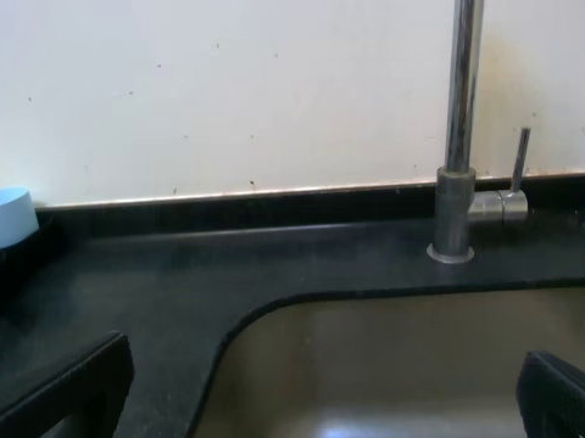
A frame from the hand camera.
Q: What depth does the camera see pixel (422, 161) at? Use m. Format: JSON
A: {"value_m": 0.467}
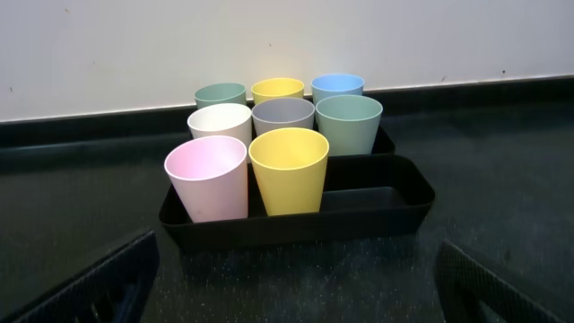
Q: What depth does the camera see pixel (355, 170) at? Use m. Format: JSON
A: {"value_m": 0.328}
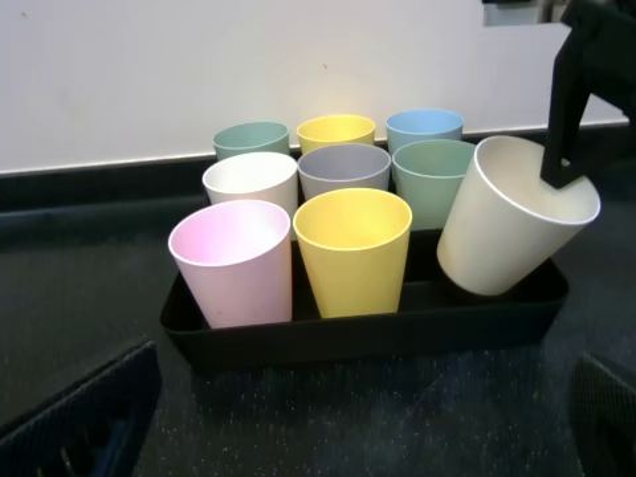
Q: What depth does the camera see pixel (339, 456) at? Use m. Format: JSON
A: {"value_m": 0.231}
